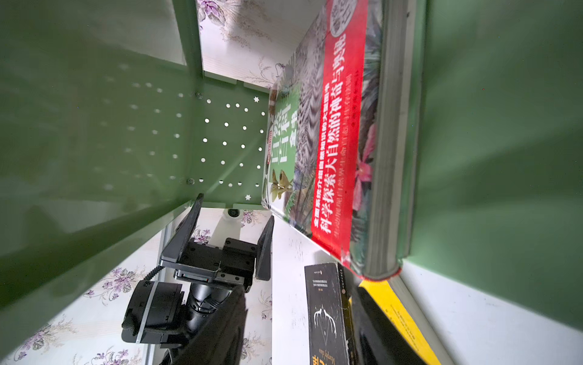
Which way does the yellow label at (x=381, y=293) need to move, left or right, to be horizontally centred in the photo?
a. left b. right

a

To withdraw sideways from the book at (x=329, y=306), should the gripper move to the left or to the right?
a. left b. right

a

